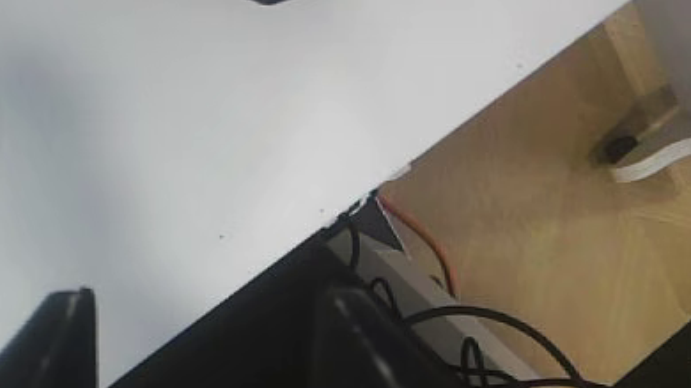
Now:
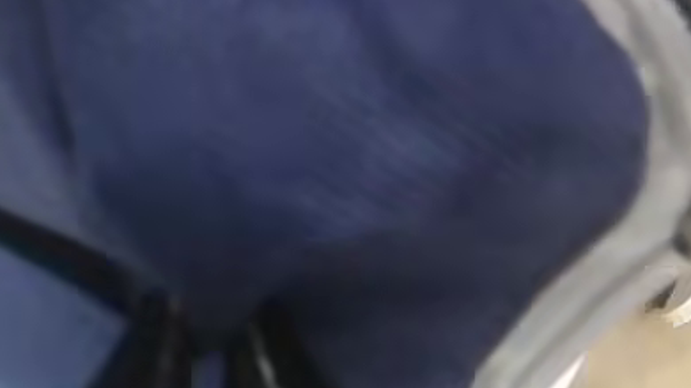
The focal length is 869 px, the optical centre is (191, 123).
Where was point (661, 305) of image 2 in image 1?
[614, 161]
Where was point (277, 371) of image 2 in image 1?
on the gripper
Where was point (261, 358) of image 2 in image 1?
on the gripper
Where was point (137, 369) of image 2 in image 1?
on the gripper
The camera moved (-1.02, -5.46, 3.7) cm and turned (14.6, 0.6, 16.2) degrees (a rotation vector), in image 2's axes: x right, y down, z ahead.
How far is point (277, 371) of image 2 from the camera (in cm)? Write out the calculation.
Same point in image 1: it moves with the camera, so can't triangulate
Depth ≈ 9.3 cm
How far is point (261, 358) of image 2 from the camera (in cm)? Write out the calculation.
Same point in image 1: it moves with the camera, so can't triangulate
Depth ≈ 9.6 cm
